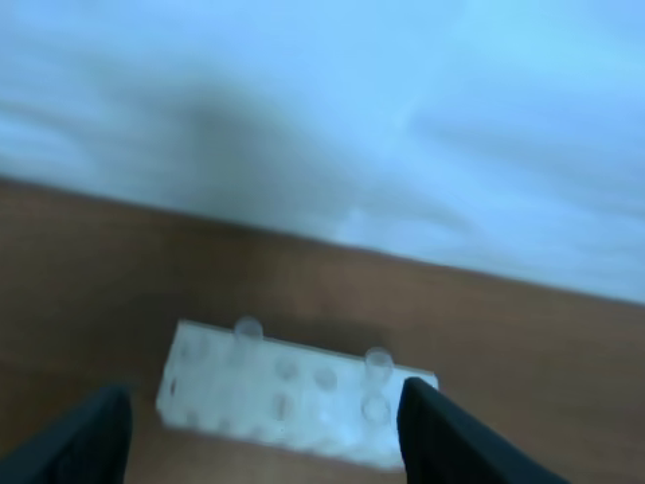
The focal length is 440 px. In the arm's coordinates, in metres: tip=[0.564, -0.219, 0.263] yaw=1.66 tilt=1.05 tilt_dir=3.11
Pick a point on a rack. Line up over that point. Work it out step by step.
Rack: pixel (311, 402)
Going straight down, the gripper lands at: (208, 482)
Error right in the image ≈ 0.056 m
Error up in the image ≈ 0.043 m
Image right, in the arm's axes = (cos(yaw), sin(yaw)) = (cos(1.66), sin(1.66)) = (-0.089, 0.996)
Image up, in the arm's axes = (-sin(yaw), cos(yaw)) = (-0.996, -0.089)
Move = error right · image right + error up · image up = 0.056 · (-0.089, 0.996) + 0.043 · (-0.996, -0.089) = (-0.048, 0.052) m
Goal = tip + move = (0.564, -0.219) + (-0.048, 0.052) = (0.516, -0.167) m
Distance to move = √((-0.048)² + 0.052²) = 0.071 m
Lined up before moving (within 0.02 m)? 0.071 ≥ 0.02, so no
